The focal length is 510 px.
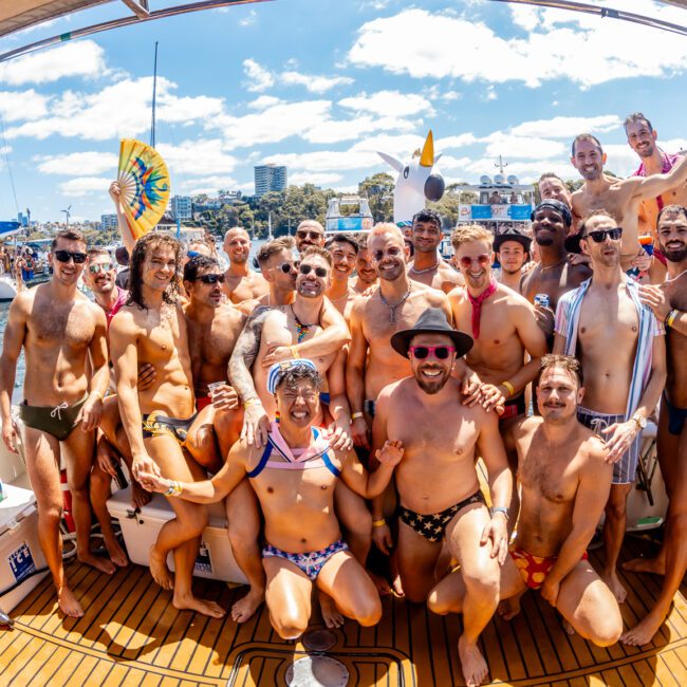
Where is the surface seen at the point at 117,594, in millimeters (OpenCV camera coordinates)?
(-1510, 1680, 3418)

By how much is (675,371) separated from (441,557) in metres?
1.82

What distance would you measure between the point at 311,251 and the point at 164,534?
6.64 ft

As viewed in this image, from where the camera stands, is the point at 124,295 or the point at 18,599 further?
the point at 124,295

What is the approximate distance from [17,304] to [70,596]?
1.92 meters

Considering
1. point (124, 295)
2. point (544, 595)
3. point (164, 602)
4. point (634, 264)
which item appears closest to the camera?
point (544, 595)

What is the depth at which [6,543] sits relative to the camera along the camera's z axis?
3.36 meters

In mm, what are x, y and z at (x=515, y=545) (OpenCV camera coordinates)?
(1006, 1186, 2992)

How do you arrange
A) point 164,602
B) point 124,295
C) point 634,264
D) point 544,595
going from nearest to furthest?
1. point 544,595
2. point 164,602
3. point 124,295
4. point 634,264

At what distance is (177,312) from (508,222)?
38.2 metres

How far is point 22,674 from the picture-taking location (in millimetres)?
2795

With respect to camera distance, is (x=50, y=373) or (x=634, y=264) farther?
(x=634, y=264)

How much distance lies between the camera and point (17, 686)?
2721 mm

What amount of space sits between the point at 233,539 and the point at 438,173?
18468mm

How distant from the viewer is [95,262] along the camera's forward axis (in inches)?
169

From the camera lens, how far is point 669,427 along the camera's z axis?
10.6 ft

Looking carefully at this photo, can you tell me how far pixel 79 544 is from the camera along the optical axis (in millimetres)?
3730

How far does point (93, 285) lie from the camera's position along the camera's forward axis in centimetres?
426

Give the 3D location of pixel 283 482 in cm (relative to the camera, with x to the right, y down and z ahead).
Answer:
(-34, 79, 290)

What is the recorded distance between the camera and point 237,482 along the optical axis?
3.05 metres

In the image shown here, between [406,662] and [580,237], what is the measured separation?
2.67 meters

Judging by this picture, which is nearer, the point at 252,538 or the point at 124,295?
the point at 252,538

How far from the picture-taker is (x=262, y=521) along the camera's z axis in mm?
3109
